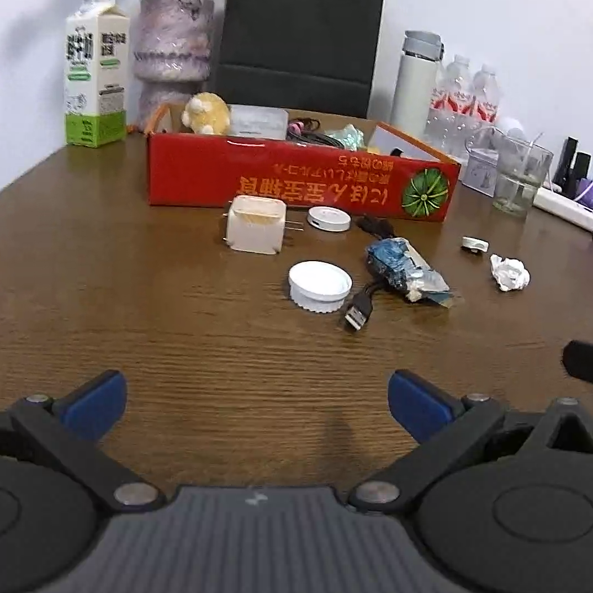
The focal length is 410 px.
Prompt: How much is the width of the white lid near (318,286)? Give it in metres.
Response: 0.041 m

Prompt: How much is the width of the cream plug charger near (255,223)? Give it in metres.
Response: 0.043 m

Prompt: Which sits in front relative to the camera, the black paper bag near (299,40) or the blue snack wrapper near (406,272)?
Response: the blue snack wrapper

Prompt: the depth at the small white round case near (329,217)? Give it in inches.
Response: 14.9 in

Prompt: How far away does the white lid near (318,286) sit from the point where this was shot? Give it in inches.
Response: 10.2 in

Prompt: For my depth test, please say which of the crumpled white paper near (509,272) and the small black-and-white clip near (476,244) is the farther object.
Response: the small black-and-white clip

